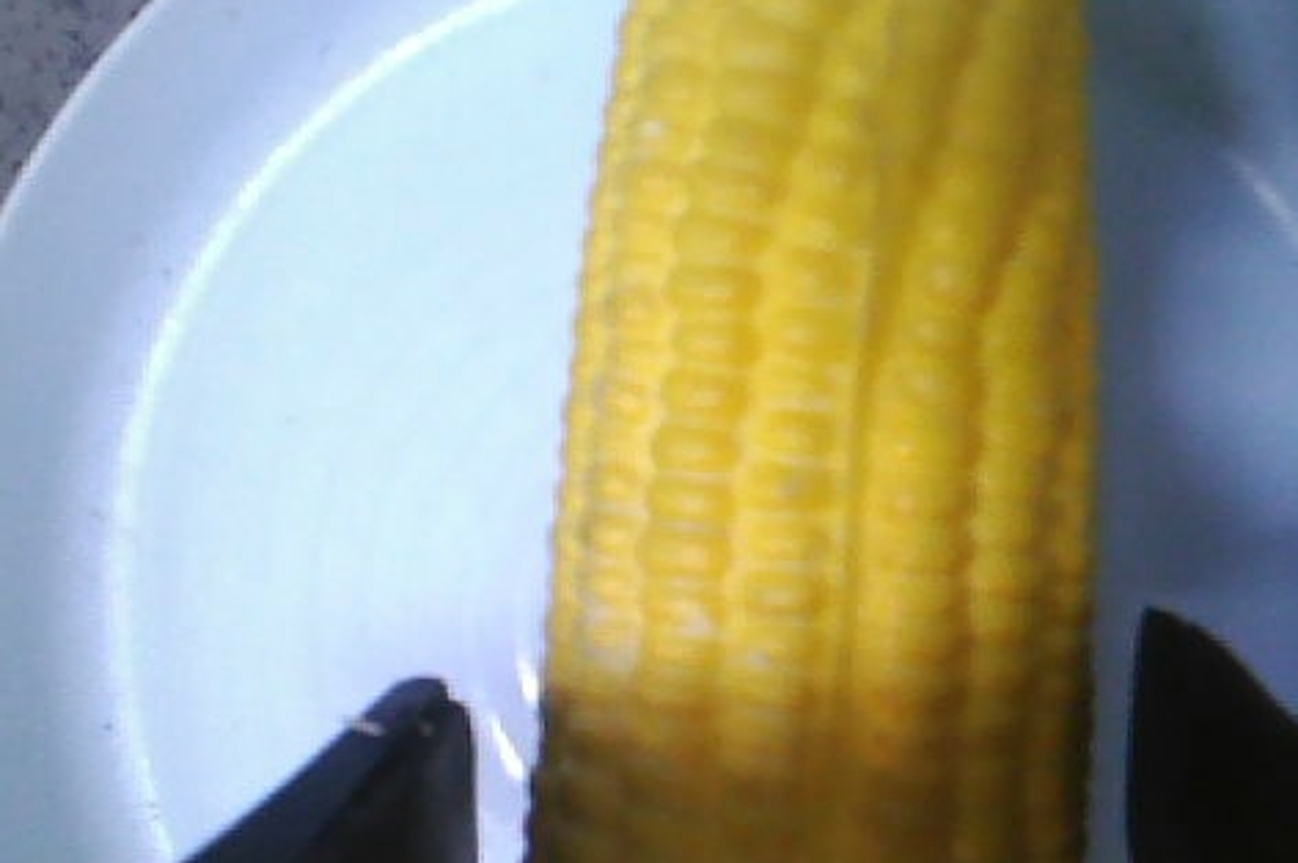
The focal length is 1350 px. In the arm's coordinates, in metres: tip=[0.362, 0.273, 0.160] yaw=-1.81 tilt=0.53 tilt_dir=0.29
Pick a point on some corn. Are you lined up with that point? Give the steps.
Corn: pixel (807, 806)
Going straight down, the gripper lands at: (817, 768)
Gap right in the image ≈ 0.004 m
Gap up in the image ≈ 0.001 m
Image right, in the arm's axes = (cos(yaw), sin(yaw)) = (cos(-1.81), sin(-1.81)) = (-0.237, -0.972)
Image up, in the arm's axes = (-sin(yaw), cos(yaw)) = (0.972, -0.237)
Move = gap right × image right + gap up × image up = 0.004 × (-0.237, -0.972) + 0.001 × (0.972, -0.237) = (0.000, -0.004) m
Target = tip + move = (0.362, 0.273) + (0.000, -0.004) = (0.362, 0.269) m
Distance to move = √(0.000² + (-0.004)²) = 0.004 m
Lined up (within 0.02 m)? 0.004 < 0.02, so yes
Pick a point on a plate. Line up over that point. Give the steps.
Plate: pixel (237, 468)
Going straight down, the gripper lands at: (817, 768)
Gap right in the image ≈ -0.082 m
Gap up in the image ≈ 0.029 m
Image right, in the arm's axes = (cos(yaw), sin(yaw)) = (cos(-1.81), sin(-1.81)) = (-0.237, -0.972)
Image up, in the arm's axes = (-sin(yaw), cos(yaw)) = (0.972, -0.237)
Move = gap right × image right + gap up × image up = -0.082 × (-0.237, -0.972) + 0.029 × (0.972, -0.237) = (0.048, 0.073) m
Target = tip + move = (0.362, 0.273) + (0.048, 0.073) = (0.410, 0.346) m
Distance to move = √(0.048² + 0.073²) = 0.087 m
Lined up before moving (within 0.02 m)? 0.087 ≥ 0.02, so no
